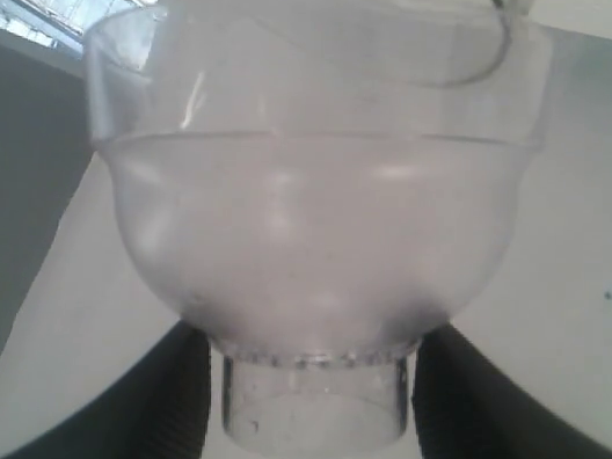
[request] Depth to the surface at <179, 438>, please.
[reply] The surface at <179, 438> sits about 9.6 cm away.
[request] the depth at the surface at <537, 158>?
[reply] Estimated at 42.3 cm.
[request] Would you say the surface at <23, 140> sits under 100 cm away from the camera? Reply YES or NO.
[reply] YES.
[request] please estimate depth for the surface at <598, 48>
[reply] Looks like 42.0 cm.
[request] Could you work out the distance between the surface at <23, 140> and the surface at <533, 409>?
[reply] About 83.8 cm apart.
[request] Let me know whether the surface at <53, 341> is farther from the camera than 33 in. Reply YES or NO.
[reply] NO.
